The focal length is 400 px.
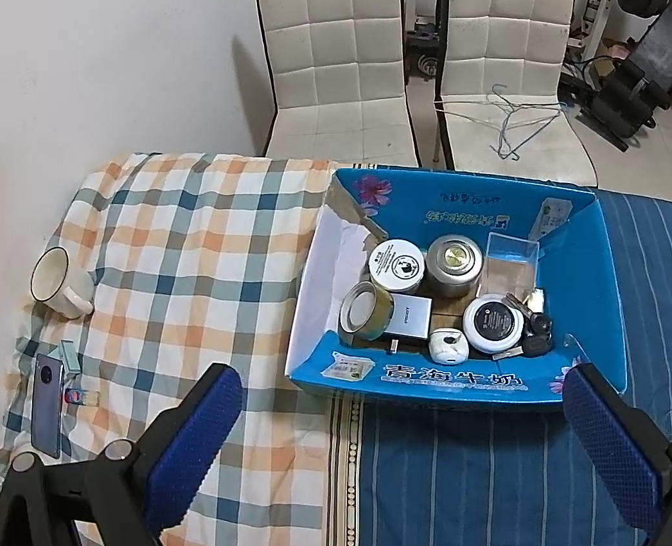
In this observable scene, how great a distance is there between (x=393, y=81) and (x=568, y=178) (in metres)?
0.583

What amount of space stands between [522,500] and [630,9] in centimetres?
203.5

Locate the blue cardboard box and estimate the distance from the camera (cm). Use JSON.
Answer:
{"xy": [584, 264], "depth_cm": 40.3}

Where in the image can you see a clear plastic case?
[510,261]

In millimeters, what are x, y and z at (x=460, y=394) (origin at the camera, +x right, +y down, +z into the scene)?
(112, 113, 339)

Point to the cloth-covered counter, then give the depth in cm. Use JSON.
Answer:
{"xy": [462, 489], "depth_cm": 39.0}

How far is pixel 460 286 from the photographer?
458 millimetres

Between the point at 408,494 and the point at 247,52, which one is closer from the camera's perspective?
the point at 408,494

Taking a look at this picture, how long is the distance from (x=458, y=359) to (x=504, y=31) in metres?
0.979

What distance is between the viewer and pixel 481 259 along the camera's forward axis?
456 mm

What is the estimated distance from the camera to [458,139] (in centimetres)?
100.1

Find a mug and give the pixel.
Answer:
[55,281]

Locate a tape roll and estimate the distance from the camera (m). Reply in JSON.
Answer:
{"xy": [363, 312], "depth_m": 0.456}

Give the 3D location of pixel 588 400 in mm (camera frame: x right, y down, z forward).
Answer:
(66, 36, 86)

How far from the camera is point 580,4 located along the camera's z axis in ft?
4.665

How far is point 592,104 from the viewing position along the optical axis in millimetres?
1413

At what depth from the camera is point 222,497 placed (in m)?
0.420

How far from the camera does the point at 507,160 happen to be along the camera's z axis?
0.949 m

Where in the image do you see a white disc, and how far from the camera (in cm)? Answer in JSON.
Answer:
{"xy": [494, 323], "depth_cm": 43.9}

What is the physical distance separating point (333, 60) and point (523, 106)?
0.598 meters

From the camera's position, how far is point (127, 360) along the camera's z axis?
512 millimetres

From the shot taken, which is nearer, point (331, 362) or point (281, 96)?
point (331, 362)

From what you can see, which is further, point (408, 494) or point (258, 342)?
point (258, 342)
